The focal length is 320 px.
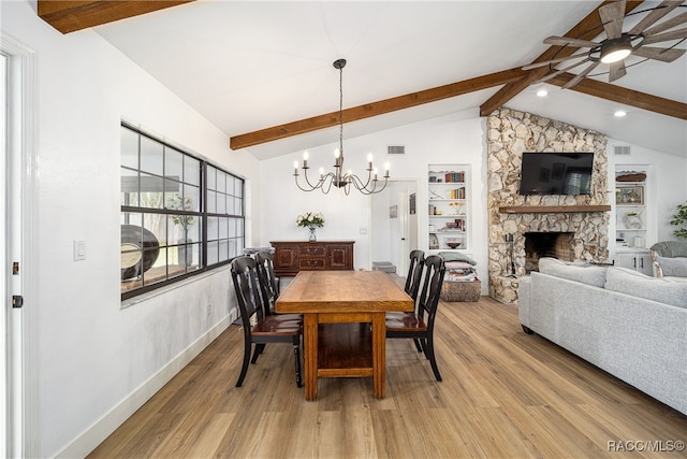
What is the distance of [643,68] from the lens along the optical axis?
3.76 m

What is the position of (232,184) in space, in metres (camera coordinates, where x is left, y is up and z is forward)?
(1.57, 0.64, 4.50)

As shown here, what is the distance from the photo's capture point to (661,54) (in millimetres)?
2695

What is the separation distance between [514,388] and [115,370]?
2.77 metres

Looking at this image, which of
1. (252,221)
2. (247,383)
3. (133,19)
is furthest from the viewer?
(252,221)

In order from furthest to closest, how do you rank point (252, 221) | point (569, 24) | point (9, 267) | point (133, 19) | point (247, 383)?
point (252, 221), point (569, 24), point (247, 383), point (133, 19), point (9, 267)

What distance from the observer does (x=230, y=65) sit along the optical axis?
97.3 inches

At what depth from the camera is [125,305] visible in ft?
6.80

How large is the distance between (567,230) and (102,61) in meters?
6.59

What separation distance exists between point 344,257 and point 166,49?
3638 millimetres

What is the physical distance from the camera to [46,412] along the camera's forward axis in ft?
4.96

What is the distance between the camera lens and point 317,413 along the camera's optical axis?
2.09 metres

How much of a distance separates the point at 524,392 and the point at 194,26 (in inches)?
133

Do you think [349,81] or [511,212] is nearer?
[349,81]

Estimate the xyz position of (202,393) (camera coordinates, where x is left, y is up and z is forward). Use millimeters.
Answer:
(1049, -1220, 2359)

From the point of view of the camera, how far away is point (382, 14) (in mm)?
2318

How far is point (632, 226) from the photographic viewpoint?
19.8 ft

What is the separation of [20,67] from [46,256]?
2.81 feet

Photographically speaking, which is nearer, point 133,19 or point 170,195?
point 133,19

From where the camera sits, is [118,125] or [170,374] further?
[170,374]

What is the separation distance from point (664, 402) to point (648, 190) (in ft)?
18.5

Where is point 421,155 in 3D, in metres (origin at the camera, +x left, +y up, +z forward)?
(-1.39, 1.33, 5.69)

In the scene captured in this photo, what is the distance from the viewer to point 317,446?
70.2 inches
